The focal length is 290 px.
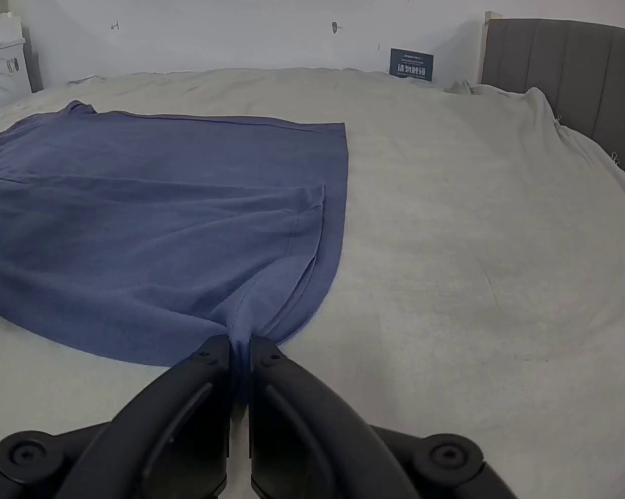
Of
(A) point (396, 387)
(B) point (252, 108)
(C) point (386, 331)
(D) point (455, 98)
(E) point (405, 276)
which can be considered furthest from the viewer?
(D) point (455, 98)

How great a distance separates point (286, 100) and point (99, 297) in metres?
0.441

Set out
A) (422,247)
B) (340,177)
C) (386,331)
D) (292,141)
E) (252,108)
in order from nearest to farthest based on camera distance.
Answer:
(386,331) < (422,247) < (340,177) < (292,141) < (252,108)

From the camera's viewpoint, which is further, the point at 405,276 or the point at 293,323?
the point at 405,276

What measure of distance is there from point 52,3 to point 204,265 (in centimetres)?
178.5

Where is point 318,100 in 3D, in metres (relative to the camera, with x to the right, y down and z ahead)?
(0.019, -0.260, 0.468)

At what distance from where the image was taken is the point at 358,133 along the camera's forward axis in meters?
0.347

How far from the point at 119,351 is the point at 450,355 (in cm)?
16.2

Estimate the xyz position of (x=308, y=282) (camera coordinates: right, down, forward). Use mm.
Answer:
(-2, 18, 157)

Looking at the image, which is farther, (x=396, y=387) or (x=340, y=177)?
(x=340, y=177)

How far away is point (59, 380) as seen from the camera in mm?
93

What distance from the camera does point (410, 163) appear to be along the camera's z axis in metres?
0.295

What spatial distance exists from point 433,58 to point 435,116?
2.456 feet

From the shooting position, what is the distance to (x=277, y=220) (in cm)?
18.6

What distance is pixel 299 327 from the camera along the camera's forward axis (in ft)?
0.457

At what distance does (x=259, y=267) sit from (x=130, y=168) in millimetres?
174

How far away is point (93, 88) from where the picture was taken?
640mm

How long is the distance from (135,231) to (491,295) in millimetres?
234

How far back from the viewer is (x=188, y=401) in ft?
0.215

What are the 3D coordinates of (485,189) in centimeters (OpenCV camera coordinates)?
(18.2, -5.5, 26.8)

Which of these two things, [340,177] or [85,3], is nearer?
[340,177]

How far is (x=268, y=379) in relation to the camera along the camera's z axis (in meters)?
0.080

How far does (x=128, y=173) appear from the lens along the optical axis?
0.699 ft
